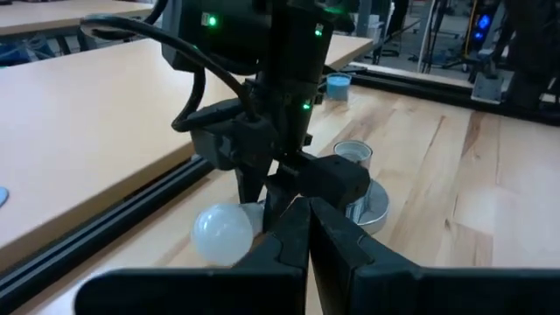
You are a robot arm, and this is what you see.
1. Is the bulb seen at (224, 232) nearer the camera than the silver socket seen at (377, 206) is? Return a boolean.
True
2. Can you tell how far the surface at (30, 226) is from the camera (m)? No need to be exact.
Somewhere near 0.30 m.
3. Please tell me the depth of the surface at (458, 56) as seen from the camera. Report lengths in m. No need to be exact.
The camera is 3.11 m from the surface at (458, 56).
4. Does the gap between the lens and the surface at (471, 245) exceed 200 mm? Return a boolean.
True
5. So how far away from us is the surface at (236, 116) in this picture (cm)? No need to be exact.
22 cm, roughly.
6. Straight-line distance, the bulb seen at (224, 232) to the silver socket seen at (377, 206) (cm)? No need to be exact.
Approximately 17 cm.
